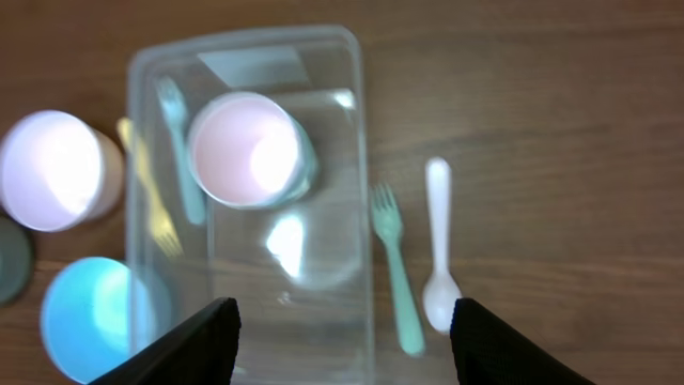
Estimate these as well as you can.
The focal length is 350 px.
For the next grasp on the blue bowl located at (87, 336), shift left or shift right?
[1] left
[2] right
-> [1]
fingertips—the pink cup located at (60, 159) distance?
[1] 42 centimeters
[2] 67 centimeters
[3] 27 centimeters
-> [1]
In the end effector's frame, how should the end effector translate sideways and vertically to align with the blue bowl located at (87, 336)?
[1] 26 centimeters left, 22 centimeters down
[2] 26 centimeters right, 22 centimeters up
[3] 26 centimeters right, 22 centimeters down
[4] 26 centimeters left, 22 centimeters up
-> [1]
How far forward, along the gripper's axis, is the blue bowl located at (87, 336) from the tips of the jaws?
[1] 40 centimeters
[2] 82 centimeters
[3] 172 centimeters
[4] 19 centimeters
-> [4]
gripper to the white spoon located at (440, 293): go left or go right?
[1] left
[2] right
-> [2]
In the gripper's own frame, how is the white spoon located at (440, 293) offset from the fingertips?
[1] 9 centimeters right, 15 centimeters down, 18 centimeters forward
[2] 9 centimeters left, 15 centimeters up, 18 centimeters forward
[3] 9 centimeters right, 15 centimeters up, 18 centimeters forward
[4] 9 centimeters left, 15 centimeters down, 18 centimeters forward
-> [1]
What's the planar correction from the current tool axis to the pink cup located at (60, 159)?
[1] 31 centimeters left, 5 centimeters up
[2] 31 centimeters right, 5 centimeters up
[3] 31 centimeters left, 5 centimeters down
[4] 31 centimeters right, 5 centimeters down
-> [3]
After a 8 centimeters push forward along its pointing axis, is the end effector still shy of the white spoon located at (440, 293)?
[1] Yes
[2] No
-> [1]
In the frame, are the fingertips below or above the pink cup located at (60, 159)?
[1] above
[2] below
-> [2]
